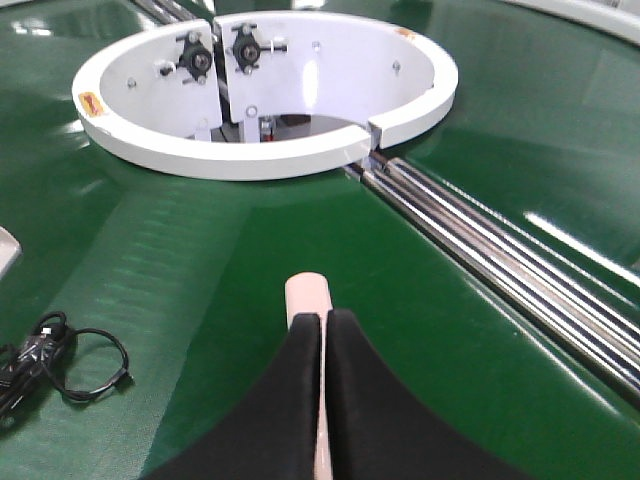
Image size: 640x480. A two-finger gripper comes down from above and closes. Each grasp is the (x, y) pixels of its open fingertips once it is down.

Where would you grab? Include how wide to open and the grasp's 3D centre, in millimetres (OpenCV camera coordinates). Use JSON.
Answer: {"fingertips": [[274, 313], [340, 309]], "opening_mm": 59, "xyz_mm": [-10, 78, 443]}

